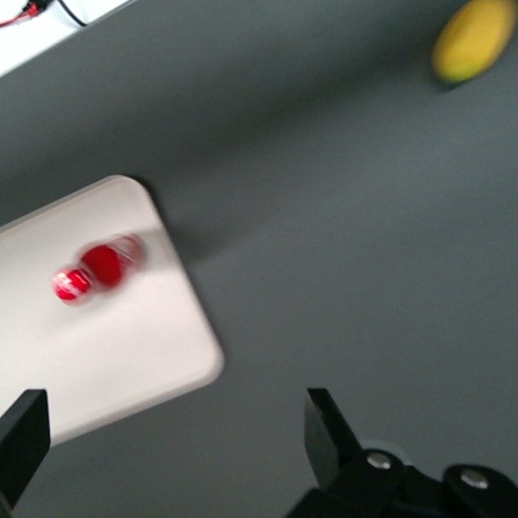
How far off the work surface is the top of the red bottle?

about 15.2 cm

